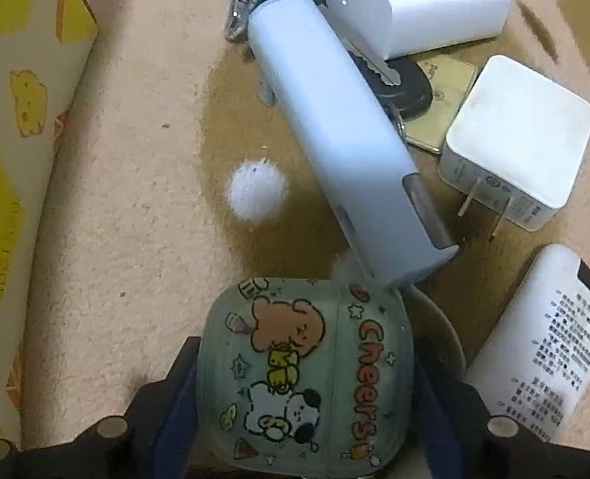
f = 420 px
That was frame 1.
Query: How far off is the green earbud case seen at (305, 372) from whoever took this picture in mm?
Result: 96
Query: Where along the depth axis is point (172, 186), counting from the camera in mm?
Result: 142
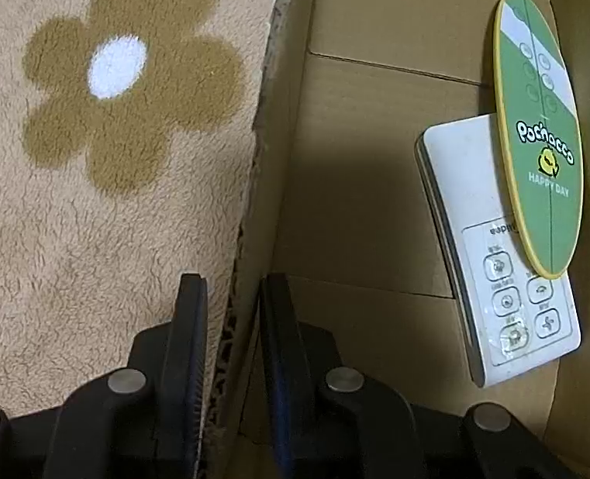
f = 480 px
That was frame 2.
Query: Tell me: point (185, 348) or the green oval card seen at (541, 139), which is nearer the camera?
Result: point (185, 348)
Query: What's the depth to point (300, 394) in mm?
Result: 80
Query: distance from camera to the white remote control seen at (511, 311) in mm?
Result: 174
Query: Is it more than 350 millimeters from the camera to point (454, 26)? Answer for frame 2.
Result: no
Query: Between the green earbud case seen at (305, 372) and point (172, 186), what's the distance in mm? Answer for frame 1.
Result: 82
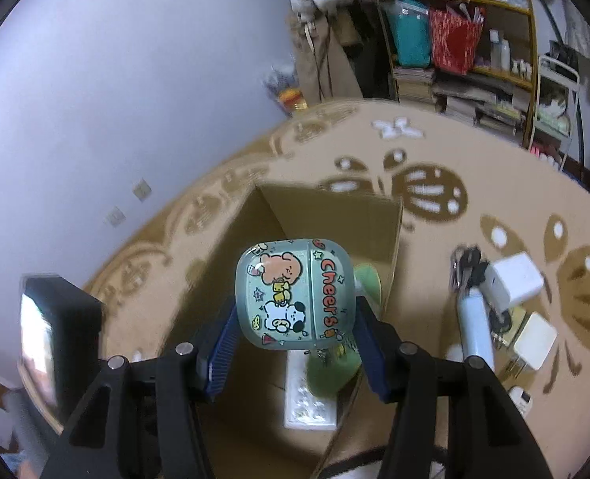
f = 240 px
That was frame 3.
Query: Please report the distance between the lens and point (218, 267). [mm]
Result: 207
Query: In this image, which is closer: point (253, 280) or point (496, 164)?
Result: point (253, 280)
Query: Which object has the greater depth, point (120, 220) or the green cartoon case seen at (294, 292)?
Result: point (120, 220)
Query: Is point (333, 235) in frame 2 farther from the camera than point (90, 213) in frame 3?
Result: no
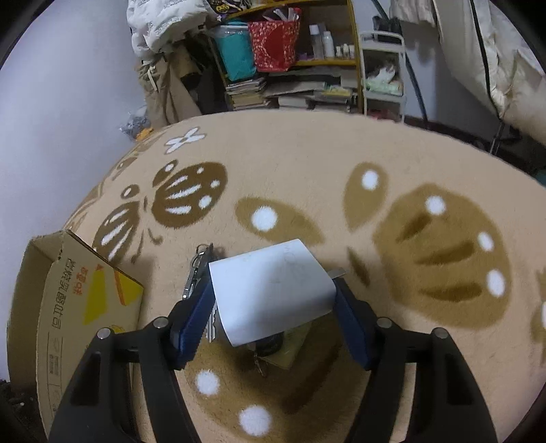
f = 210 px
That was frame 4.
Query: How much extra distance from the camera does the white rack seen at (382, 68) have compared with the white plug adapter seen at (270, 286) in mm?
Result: 517
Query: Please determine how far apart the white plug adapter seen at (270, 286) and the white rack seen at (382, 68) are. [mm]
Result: 998
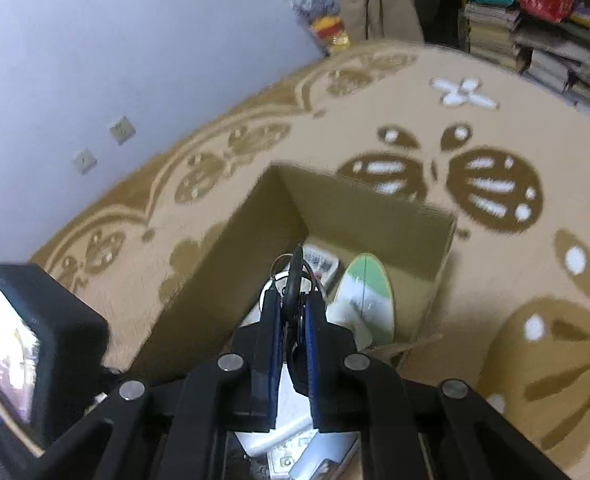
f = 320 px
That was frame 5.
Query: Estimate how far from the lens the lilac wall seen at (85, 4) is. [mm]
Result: 682
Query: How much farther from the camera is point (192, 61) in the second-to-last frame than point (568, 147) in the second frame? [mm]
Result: 625
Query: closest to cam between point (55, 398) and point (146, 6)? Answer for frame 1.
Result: point (55, 398)
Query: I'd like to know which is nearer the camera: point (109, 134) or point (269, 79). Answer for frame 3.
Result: point (109, 134)
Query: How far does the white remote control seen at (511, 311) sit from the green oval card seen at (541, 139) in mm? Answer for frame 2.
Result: 70
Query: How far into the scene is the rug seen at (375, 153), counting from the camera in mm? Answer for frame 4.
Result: 229
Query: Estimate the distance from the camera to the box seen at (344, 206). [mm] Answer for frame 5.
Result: 236
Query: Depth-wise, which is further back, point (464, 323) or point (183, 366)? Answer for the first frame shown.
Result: point (464, 323)
